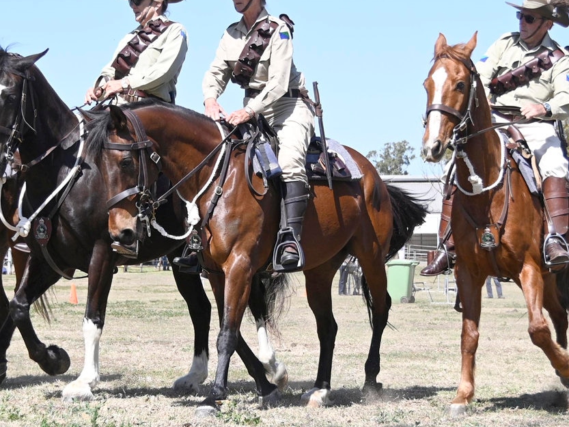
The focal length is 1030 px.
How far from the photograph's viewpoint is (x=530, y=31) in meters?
9.36

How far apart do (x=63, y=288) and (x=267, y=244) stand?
25.6 m

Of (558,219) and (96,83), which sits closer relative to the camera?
(558,219)

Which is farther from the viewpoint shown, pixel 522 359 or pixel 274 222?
pixel 522 359

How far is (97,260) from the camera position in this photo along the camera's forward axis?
878 cm

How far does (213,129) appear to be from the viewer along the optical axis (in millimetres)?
8818

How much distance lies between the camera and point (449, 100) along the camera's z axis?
8.02m

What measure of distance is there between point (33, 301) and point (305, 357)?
504 cm

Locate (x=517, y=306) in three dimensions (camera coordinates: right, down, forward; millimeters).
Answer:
(5929, 2377, 26711)

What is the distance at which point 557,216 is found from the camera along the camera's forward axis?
8.66m

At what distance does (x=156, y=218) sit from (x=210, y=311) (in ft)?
4.50

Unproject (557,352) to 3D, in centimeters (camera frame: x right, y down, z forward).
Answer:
(216, 111, 831)

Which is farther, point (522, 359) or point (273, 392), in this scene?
point (522, 359)

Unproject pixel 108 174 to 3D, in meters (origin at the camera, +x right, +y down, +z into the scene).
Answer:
(-1.47, -0.33, 8.61)

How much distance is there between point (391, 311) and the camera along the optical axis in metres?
24.0

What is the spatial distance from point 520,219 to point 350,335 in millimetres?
9181

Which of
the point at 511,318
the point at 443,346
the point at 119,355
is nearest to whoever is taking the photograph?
the point at 119,355

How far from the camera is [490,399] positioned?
30.8 ft

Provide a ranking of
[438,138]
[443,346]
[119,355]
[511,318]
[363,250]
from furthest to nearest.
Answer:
[511,318], [443,346], [119,355], [363,250], [438,138]

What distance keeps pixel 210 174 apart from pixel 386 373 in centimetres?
411

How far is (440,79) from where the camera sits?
8.04m

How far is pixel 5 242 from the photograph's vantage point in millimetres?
10513

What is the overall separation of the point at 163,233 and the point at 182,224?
0.90 m
